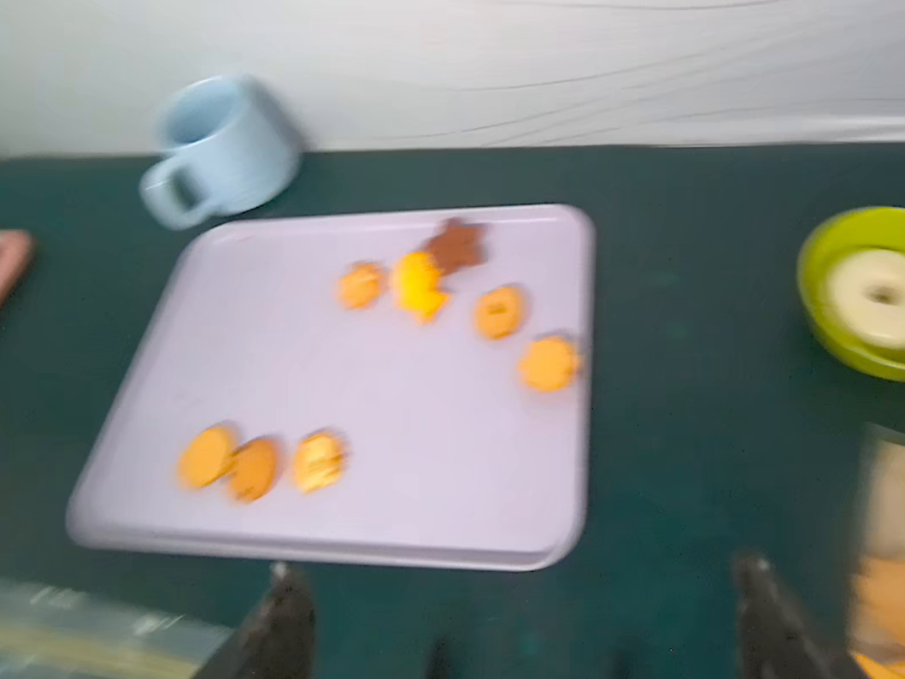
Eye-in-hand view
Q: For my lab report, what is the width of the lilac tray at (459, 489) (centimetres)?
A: About 28.4 centimetres across.
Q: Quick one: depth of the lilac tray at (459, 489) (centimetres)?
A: 39.6 centimetres, roughly.
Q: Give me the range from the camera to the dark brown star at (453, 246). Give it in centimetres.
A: Around 49.7 centimetres.
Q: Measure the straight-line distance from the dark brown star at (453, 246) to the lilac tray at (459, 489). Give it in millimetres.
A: Somewhere around 190 millimetres.
